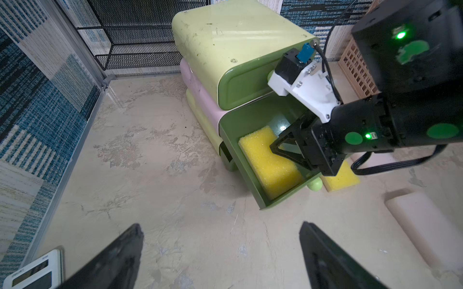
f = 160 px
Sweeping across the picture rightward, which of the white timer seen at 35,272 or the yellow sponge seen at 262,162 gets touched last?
the yellow sponge

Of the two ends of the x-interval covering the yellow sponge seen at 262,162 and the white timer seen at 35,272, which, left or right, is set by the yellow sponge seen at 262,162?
right

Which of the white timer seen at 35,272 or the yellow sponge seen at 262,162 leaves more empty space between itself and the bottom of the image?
the yellow sponge

